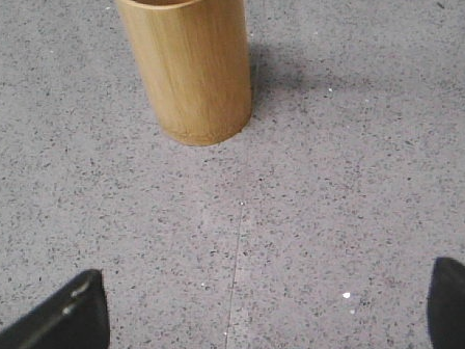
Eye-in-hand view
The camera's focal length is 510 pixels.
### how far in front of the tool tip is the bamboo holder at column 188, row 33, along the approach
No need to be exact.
Roughly 0.22 m

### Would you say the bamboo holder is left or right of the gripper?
Left

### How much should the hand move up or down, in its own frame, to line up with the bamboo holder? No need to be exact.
Up 0.04 m

